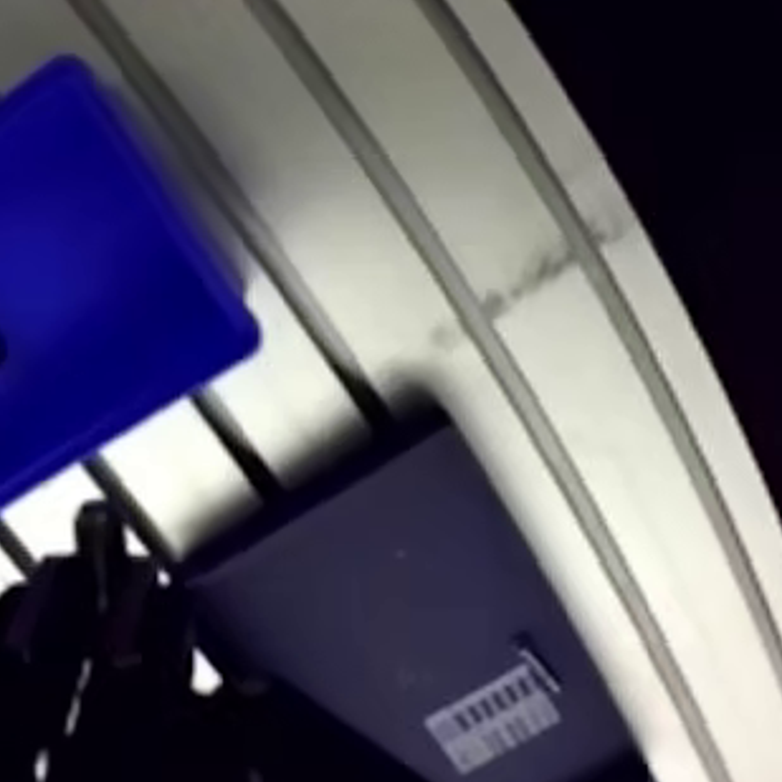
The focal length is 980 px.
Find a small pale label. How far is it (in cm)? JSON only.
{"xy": [497, 709], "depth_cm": 40.0}
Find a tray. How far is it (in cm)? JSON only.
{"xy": [446, 641], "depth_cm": 38.8}
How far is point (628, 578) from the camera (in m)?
0.39
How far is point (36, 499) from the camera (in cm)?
37.3
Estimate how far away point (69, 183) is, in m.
0.33
